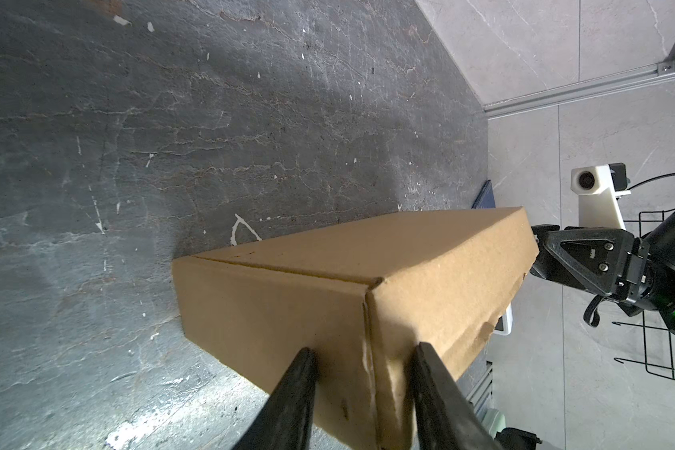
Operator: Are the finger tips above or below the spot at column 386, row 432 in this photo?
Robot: Above.
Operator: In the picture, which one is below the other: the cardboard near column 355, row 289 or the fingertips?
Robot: The fingertips.
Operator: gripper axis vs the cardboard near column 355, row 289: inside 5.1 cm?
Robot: Yes.
